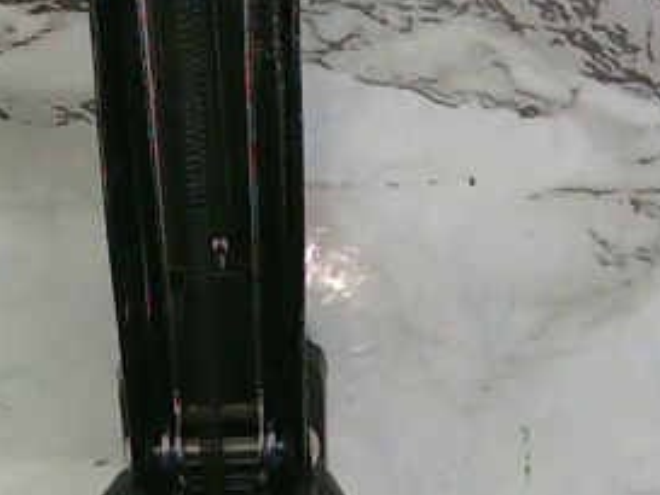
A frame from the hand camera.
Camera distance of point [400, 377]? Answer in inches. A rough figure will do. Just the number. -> 6
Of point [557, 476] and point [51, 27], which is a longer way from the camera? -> point [557, 476]
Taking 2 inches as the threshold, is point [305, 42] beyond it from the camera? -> Yes
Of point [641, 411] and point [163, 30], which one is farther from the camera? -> point [641, 411]
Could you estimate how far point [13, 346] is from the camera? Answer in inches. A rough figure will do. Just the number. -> 6
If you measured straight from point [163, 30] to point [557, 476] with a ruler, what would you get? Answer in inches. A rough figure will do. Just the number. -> 4
